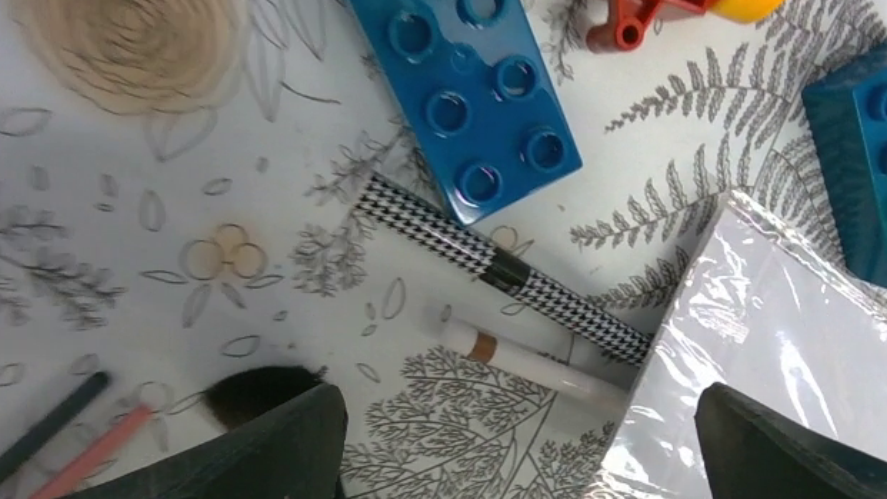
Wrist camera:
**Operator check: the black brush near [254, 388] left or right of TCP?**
Left

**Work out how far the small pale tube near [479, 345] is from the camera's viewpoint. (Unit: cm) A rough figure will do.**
16 centimetres

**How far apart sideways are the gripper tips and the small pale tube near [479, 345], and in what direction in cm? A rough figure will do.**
1 centimetre left

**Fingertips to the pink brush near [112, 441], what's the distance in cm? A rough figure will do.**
10 centimetres

